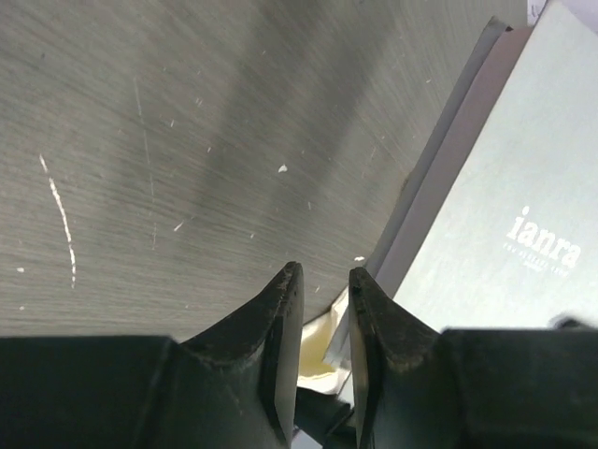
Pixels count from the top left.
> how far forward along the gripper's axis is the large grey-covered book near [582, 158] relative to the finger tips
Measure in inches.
3.2 inches.
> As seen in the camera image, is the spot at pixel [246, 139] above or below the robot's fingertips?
Above.
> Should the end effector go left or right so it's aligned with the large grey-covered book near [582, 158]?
Right.
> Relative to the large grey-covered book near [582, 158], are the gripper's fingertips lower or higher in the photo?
Lower.
